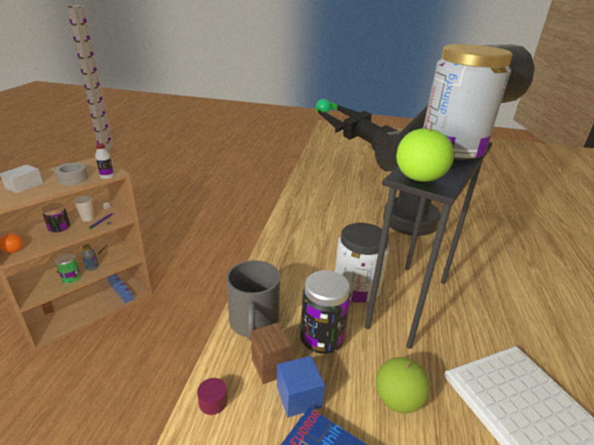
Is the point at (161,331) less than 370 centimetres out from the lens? Yes
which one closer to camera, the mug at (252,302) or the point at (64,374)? The mug at (252,302)
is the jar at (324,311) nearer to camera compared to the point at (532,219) Yes
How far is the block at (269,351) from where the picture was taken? 52.0 centimetres
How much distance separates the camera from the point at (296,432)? 47.1 centimetres
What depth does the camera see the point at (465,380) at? 54.5 centimetres
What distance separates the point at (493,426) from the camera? 49.4 centimetres
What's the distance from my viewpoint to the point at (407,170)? 47.4 centimetres
